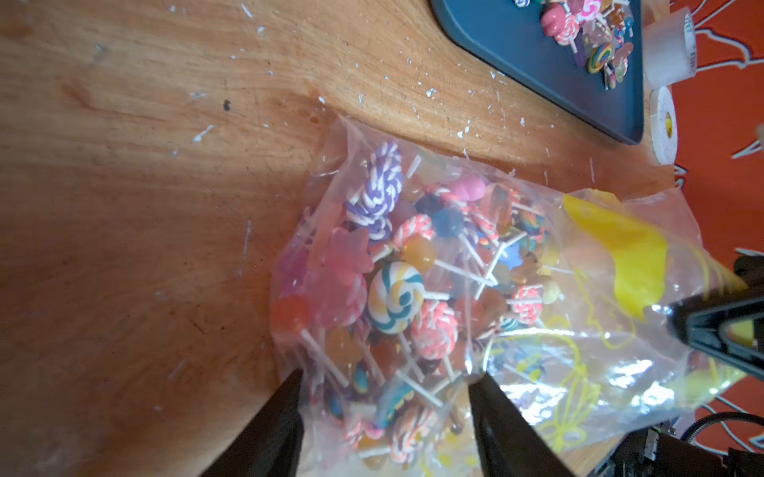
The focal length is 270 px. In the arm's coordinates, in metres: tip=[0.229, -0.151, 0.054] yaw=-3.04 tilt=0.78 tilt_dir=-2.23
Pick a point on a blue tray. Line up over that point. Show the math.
Blue tray: pixel (497, 30)
Going straight down, the gripper lands at: (338, 347)
Offset right in the picture ≈ 0.118 m
Offset up in the picture ≈ 0.195 m
Picture right, in the arm's axes = (cos(yaw), sin(yaw)) = (cos(-3.04), sin(-3.04)) = (-0.995, -0.101)
Picture up, in the arm's axes = (-sin(yaw), cos(yaw)) = (0.101, -0.995)
Move = offset right × picture right + offset up × picture up = 0.118 × (-0.995, -0.101) + 0.195 × (0.101, -0.995) = (-0.098, -0.206) m
Target = tip + move = (0.229, -0.151) + (-0.098, -0.206) = (0.131, -0.357) m
Length of the move = √((-0.098)² + (-0.206)²) = 0.228 m
Lined up already (within 0.02 m)? 0.228 ≥ 0.02, so no
